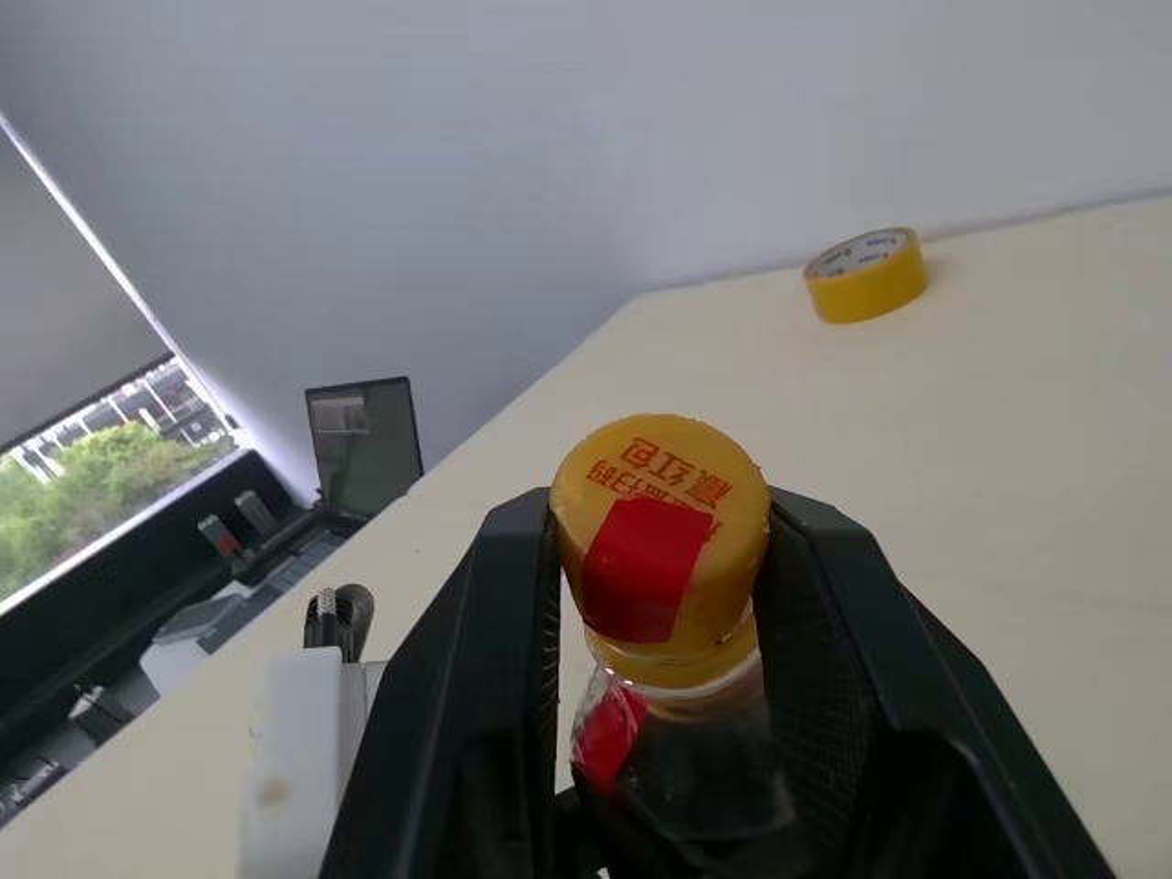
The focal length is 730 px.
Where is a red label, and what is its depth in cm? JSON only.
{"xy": [649, 541], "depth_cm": 8.2}
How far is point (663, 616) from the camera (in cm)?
8.3
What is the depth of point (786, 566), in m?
0.082
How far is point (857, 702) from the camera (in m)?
0.063
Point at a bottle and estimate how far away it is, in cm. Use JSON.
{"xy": [656, 499], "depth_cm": 8.6}
